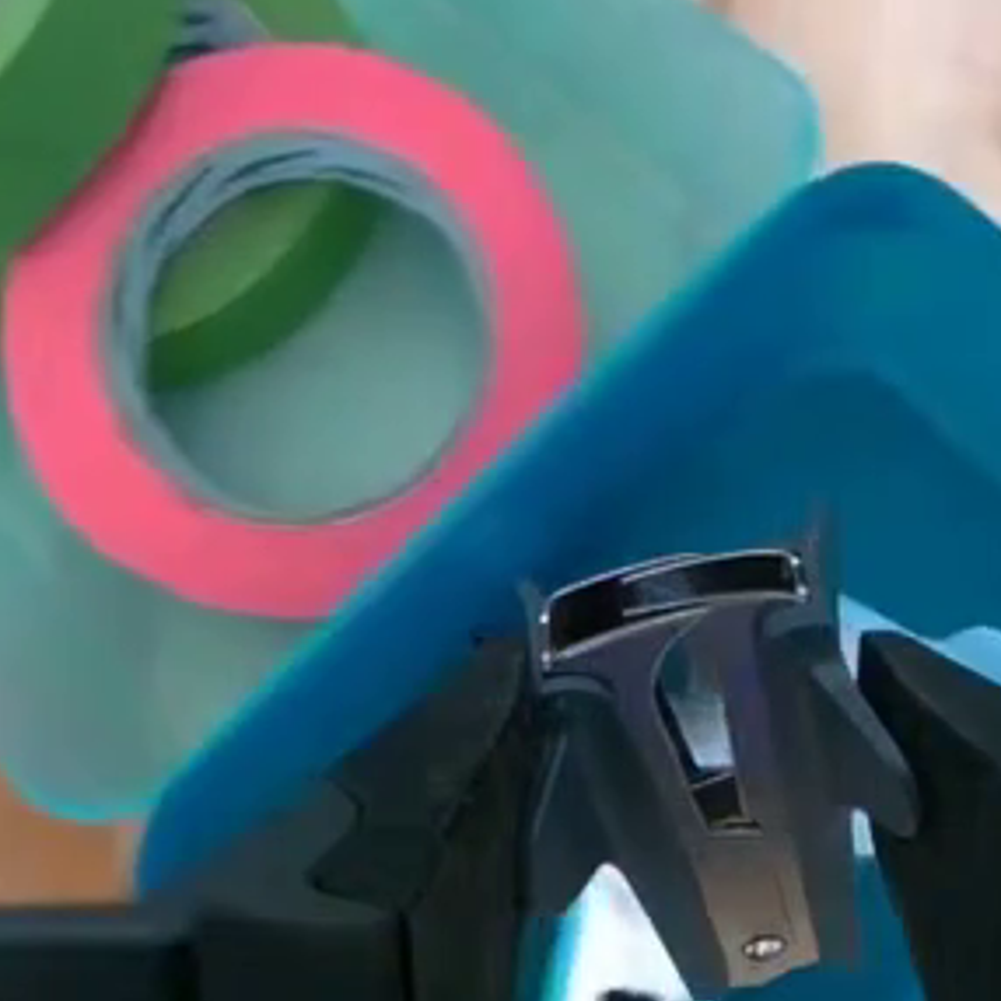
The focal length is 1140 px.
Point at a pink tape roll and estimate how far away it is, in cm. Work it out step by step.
Location: (271, 113)
Edge pixels: (73, 525), (481, 116)
Span in pixels = √((481 - 73)² + (525 - 116)²) = 578 px
Actual span ≈ 11.6 cm
Depth = focal length × actual span / span in pixels = 1140 × 11.6 / 578 = 22.9 cm
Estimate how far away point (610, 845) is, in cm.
10.2
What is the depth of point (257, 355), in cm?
27.0
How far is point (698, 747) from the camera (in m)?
0.099
